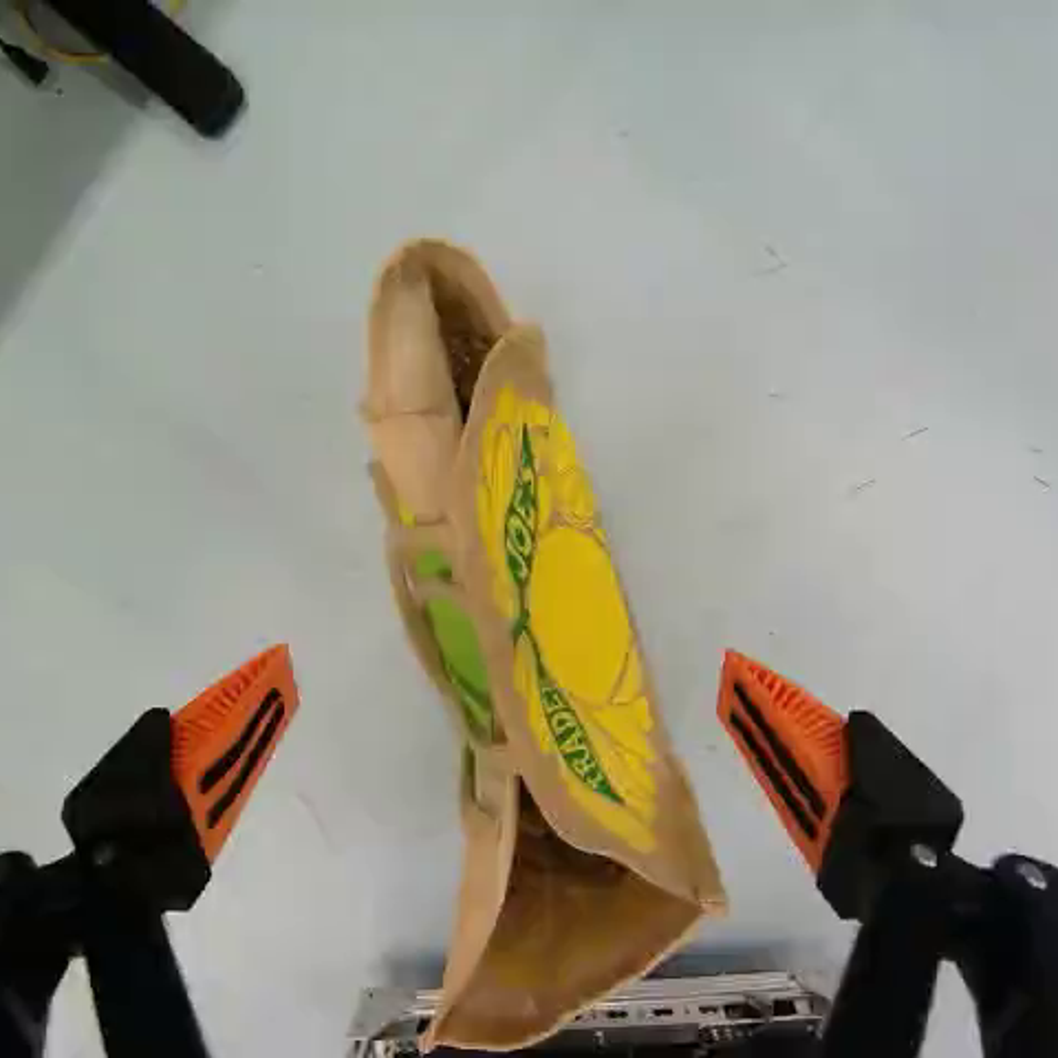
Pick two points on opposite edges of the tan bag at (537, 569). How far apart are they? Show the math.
Real size ~ 42.2 cm
Opposite edges: (515, 327), (577, 1007)
Apparent size = sqrt((577 - 515)**2 + (1007 - 327)**2) = 683 px
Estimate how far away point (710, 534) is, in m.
0.599
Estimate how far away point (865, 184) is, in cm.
55.3
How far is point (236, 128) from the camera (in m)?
0.564
